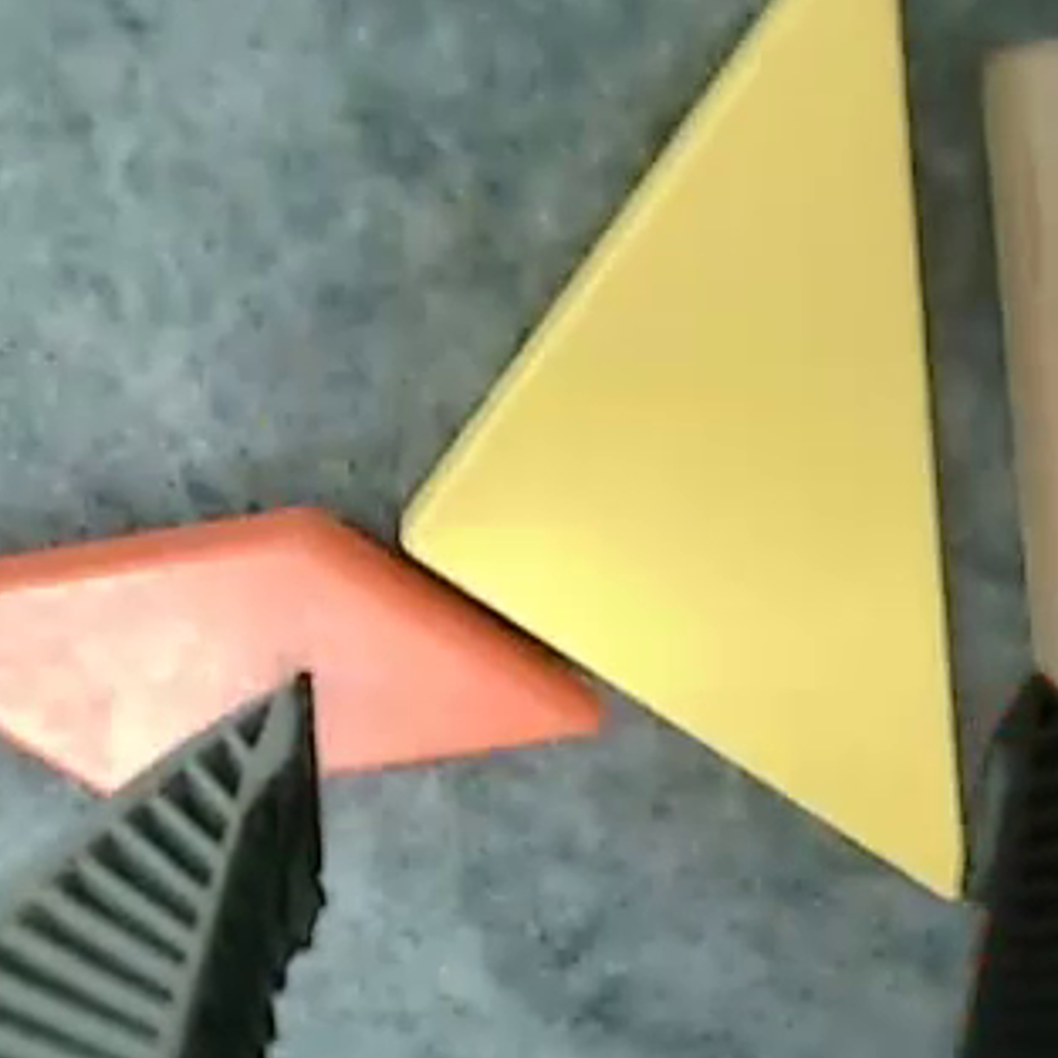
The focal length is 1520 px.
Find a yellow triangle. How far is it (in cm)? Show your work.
Position in the image: (687, 491)
Opposite edges: (473, 423), (924, 389)
Span in the image = √((924 - 473)² + (423 - 389)²) = 452 px
Real span ≈ 4.1 cm
Distance from the camera = focal length × real span / span in the image = 1520 × 4.1 / 452 = 13.8 cm
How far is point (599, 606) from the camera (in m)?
0.14
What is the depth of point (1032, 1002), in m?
0.09
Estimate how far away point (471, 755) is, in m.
0.15
